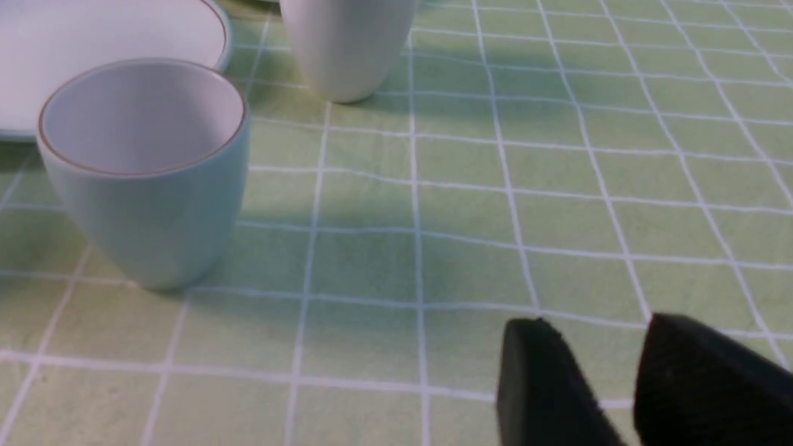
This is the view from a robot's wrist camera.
Prompt: width of the small pale cup @ (x=144, y=122)? Tell me briefly.
Response: The small pale cup @ (x=144, y=122): about 0.067 m.

Prompt: I'd like the distance from the camera to the small pale cup @ (x=144, y=122). Tell me briefly.
Response: 0.280 m.

